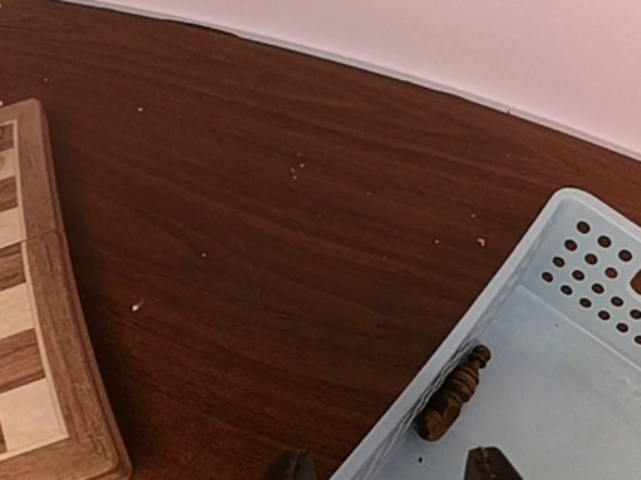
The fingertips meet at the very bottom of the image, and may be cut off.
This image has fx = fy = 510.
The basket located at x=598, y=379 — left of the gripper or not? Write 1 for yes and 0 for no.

0

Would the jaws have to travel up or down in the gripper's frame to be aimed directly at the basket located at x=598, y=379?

Down

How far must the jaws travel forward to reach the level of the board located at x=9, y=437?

Roughly 2.0 in

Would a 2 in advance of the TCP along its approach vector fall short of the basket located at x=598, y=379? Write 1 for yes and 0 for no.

1

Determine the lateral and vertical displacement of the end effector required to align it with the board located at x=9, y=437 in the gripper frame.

Left 6.9 in and down 3.2 in

